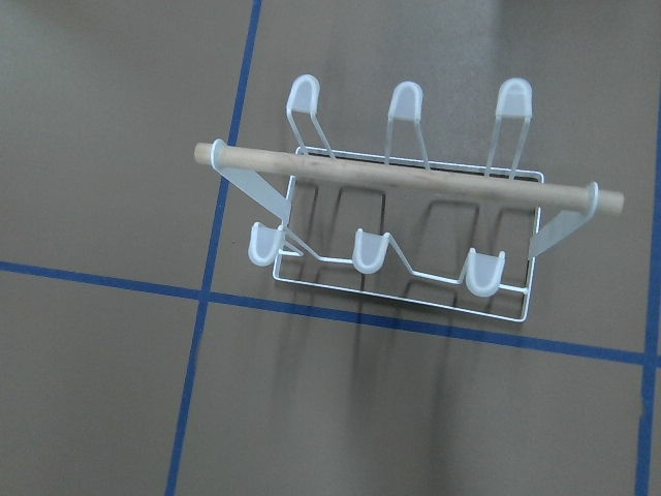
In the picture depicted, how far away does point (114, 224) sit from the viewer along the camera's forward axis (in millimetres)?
508

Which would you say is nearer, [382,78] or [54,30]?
[382,78]

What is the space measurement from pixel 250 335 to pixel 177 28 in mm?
346

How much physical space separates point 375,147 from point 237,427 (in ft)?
0.973

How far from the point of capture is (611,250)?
1.337 ft

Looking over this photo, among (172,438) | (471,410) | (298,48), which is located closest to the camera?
(471,410)

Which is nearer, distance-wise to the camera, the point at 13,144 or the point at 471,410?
the point at 471,410

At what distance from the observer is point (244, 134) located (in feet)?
1.615

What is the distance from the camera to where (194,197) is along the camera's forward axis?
493 mm

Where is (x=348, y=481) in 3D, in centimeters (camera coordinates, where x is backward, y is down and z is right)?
(-42.2, 20.7, 1.5)

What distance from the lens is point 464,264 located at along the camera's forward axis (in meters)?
0.429

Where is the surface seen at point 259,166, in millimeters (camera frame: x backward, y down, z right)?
(-295, -49, -44)

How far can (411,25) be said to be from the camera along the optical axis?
473 mm

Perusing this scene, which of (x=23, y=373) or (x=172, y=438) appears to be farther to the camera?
(x=23, y=373)

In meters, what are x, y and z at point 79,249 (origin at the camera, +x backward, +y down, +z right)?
(-0.512, 0.003, -0.271)

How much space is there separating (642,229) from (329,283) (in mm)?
274

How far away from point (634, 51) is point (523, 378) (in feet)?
1.014

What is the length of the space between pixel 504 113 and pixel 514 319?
19.1 centimetres

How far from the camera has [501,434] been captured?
404mm

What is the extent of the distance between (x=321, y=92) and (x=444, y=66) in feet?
0.401

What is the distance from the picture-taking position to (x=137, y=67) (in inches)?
20.86

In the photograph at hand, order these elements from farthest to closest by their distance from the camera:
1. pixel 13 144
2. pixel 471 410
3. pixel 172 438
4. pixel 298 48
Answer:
pixel 13 144 → pixel 298 48 → pixel 172 438 → pixel 471 410

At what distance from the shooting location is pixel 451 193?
275mm
